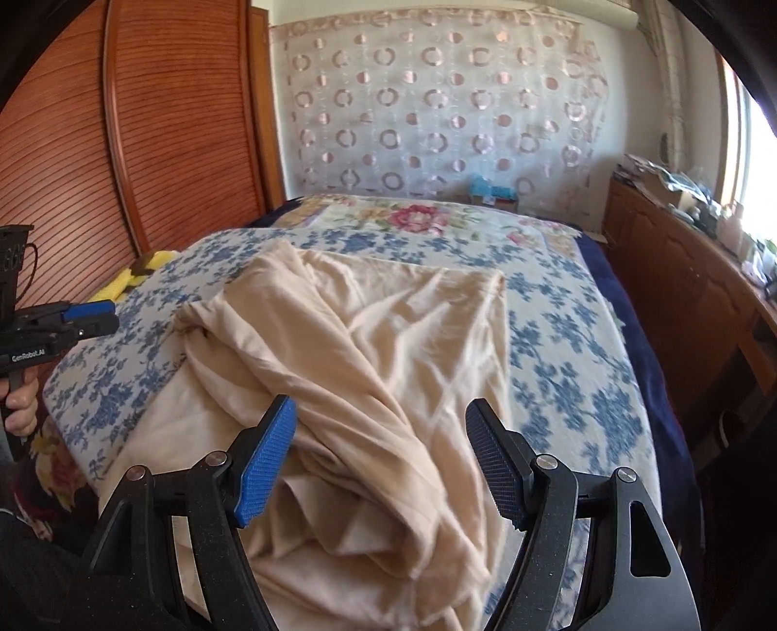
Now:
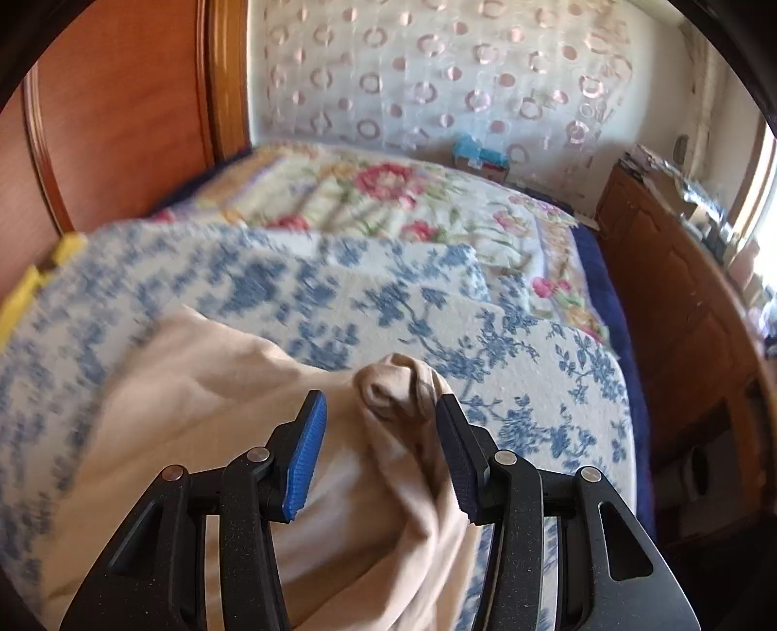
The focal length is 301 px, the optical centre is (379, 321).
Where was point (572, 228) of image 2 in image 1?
[575, 238]
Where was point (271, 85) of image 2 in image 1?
[302, 146]
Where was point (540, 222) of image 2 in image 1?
[547, 236]
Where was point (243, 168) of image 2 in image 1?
[293, 214]
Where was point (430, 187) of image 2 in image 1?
[452, 220]
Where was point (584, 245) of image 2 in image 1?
[586, 248]
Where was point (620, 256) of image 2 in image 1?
[627, 260]
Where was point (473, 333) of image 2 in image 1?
[486, 254]
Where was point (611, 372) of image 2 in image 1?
[579, 270]
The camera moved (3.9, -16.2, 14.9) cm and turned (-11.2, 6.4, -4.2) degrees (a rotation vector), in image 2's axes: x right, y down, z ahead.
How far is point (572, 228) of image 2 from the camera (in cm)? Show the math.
Match in image 1: (575, 238)
Lens distortion: too large to triangulate
Depth by eye: about 93.7 cm
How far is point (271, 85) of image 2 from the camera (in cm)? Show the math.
Match in image 1: (302, 146)
Lens distortion: too large to triangulate
Depth by eye: about 142.7 cm
